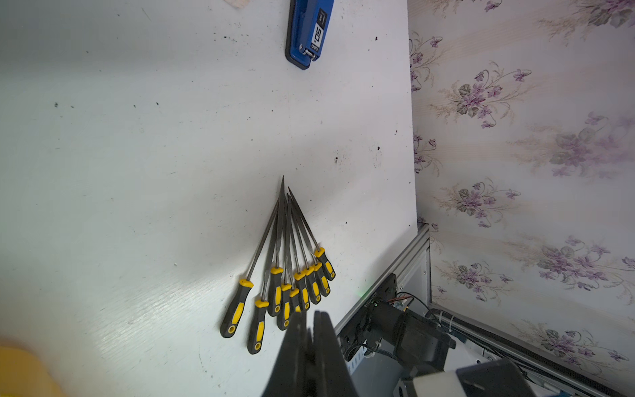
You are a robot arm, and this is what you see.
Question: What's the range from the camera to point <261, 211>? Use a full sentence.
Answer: Seen from the camera, point <261, 211> lies at a depth of 28.5 cm.

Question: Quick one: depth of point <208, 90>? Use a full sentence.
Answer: The depth of point <208, 90> is 22.5 cm.

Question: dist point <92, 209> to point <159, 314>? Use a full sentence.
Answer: The actual distance between point <92, 209> and point <159, 314> is close to 10.9 cm.

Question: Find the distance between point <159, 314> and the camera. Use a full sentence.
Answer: The estimated depth of point <159, 314> from the camera is 22.0 cm.

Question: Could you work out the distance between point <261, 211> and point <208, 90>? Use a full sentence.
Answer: Going straight from point <261, 211> to point <208, 90> covers 13.8 cm.

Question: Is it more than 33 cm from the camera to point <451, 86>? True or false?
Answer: True

